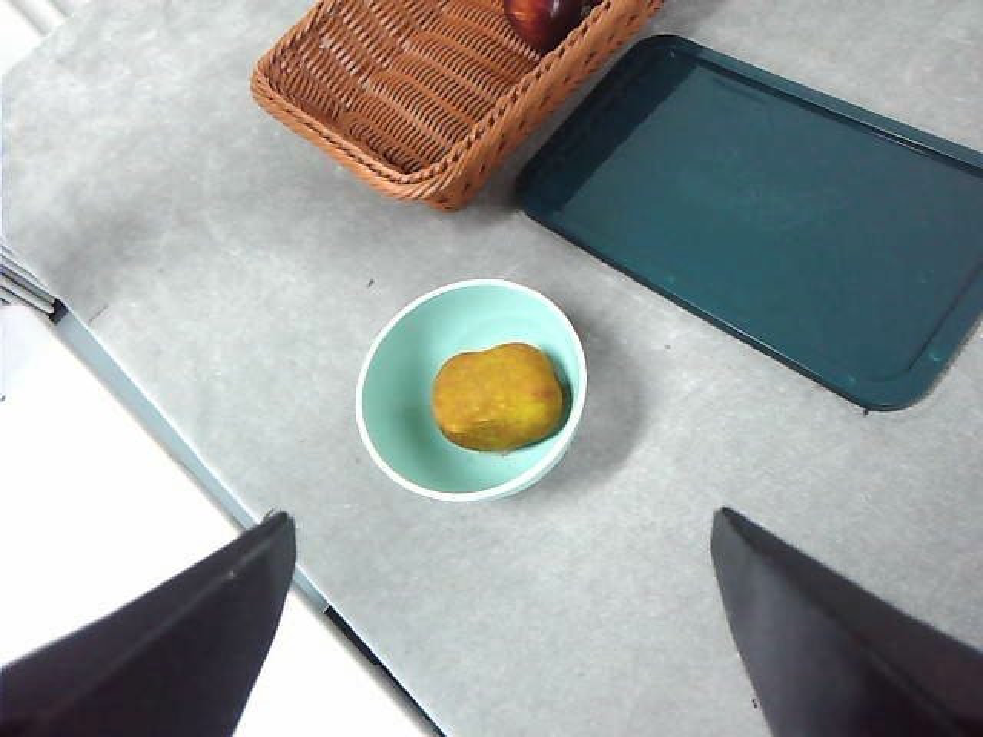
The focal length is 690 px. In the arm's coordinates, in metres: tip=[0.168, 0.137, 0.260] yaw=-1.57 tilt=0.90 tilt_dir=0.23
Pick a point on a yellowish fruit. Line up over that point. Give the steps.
Yellowish fruit: pixel (498, 396)
Spot straight below the gripper: (639, 664)
Error right in the picture ~ -0.056 m
Error up in the picture ~ 0.120 m
Picture right, in the arm's axes = (cos(yaw), sin(yaw)) = (cos(-1.57), sin(-1.57)) = (0.001, -1.000)
Picture up, in the arm's axes = (-sin(yaw), cos(yaw)) = (1.000, 0.001)
Move = error right * picture right + error up * picture up = -0.056 * (0.001, -1.000) + 0.120 * (1.000, 0.001) = (0.120, 0.056) m
Target = tip + move = (0.168, 0.137) + (0.120, 0.056) = (0.288, 0.193) m
Length of the move = sqrt(0.120**2 + 0.056**2) = 0.132 m
Lined up already (within 0.02 m)? 0.132 >= 0.02, so no
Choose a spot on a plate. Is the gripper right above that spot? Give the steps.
Plate: pixel (751, 217)
Spot straight below the gripper: (639, 664)
Error right in the picture ~ 0.085 m
Error up in the picture ~ 0.238 m
Picture right, in the arm's axes = (cos(yaw), sin(yaw)) = (cos(-1.57), sin(-1.57)) = (0.001, -1.000)
Picture up, in the arm's axes = (-sin(yaw), cos(yaw)) = (1.000, 0.001)
Move = error right * picture right + error up * picture up = 0.085 * (0.001, -1.000) + 0.238 * (1.000, 0.001) = (0.238, -0.085) m
Target = tip + move = (0.168, 0.137) + (0.238, -0.085) = (0.406, 0.052) m
Length of the move = sqrt(0.238**2 + (-0.085)**2) = 0.253 m
Lined up (within 0.02 m)? 0.253 >= 0.02, so no
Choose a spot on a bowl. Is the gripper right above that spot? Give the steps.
Bowl: pixel (384, 446)
Spot straight below the gripper: (639, 664)
Error right in the picture ~ -0.118 m
Error up in the picture ~ 0.101 m
Picture right, in the arm's axes = (cos(yaw), sin(yaw)) = (cos(-1.57), sin(-1.57)) = (0.001, -1.000)
Picture up, in the arm's axes = (-sin(yaw), cos(yaw)) = (1.000, 0.001)
Move = error right * picture right + error up * picture up = -0.118 * (0.001, -1.000) + 0.101 * (1.000, 0.001) = (0.101, 0.118) m
Target = tip + move = (0.168, 0.137) + (0.101, 0.118) = (0.269, 0.255) m
Length of the move = sqrt(0.101**2 + 0.118**2) = 0.155 m
Lined up (within 0.02 m)? 0.155 >= 0.02, so no
